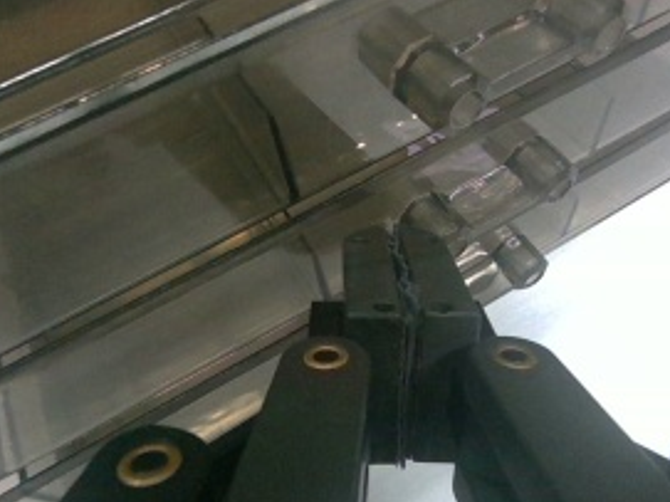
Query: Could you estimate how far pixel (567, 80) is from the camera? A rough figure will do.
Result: 10 cm
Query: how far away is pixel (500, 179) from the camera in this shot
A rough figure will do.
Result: 10 cm
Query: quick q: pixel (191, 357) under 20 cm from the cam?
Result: yep
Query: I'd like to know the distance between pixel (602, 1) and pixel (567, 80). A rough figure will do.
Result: 2 cm
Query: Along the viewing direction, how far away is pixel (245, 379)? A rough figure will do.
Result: 10 cm
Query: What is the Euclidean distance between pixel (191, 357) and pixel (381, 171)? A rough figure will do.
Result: 5 cm
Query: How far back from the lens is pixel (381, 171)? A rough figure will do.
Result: 9 cm
